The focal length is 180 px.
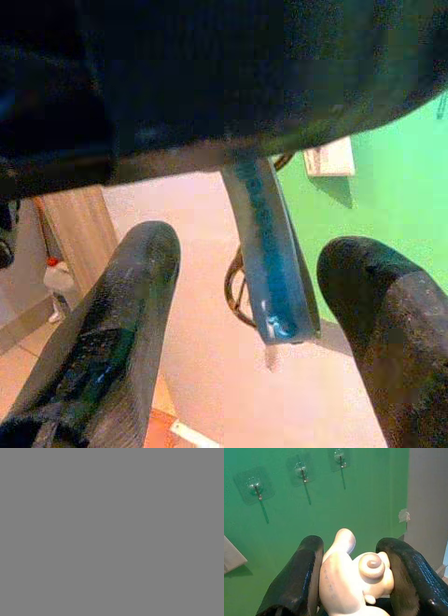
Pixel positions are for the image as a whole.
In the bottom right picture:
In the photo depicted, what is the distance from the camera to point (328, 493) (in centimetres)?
38.6

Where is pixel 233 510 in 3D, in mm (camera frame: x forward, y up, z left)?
(292, 35, 165)

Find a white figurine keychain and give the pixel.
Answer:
(355, 586)

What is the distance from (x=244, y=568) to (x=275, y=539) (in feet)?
0.249

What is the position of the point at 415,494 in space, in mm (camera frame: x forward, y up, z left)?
(596, 126, -263)

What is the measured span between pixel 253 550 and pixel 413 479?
0.492m

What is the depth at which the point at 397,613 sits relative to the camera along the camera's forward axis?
0.076 meters

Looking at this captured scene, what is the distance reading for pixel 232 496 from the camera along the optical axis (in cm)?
28.5

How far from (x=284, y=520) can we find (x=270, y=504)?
4.2cm

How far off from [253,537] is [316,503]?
138 mm

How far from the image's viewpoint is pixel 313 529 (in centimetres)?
39.6

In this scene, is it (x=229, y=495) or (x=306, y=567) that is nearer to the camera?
(x=306, y=567)

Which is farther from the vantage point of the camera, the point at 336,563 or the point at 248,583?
the point at 248,583

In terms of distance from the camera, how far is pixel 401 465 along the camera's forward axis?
1.624ft

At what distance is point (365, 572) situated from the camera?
0.248 ft

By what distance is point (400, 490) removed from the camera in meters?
0.531

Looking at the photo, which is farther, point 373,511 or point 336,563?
point 373,511

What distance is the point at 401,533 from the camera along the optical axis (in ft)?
2.050
